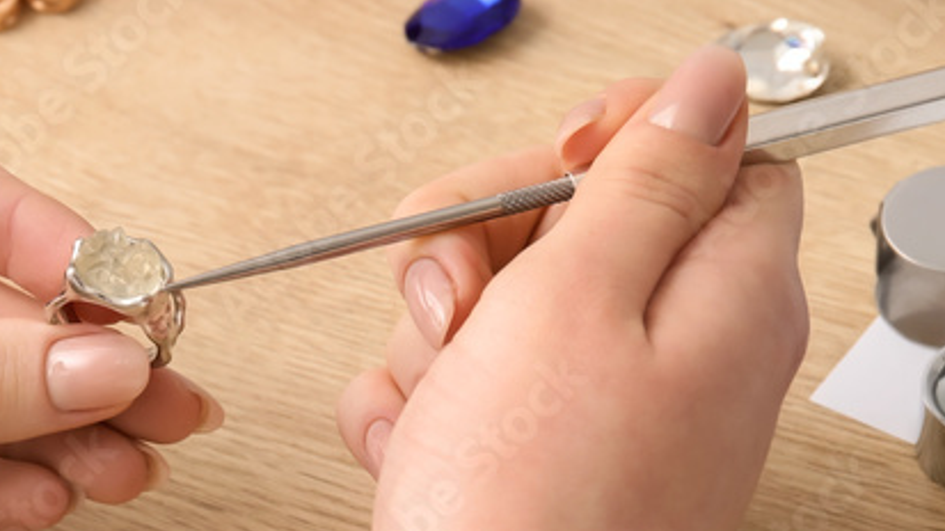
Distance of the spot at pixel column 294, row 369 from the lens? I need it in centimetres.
Approx. 51.1 cm
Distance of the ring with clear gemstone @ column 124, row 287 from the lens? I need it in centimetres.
Approx. 48.1 cm
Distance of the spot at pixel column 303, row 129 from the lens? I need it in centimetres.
Approx. 54.5 cm
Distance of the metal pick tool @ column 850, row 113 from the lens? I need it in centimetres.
Approx. 46.6 cm
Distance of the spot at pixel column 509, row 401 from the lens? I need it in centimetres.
Approx. 44.1 cm
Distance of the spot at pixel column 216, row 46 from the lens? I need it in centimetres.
Approx. 56.1 cm
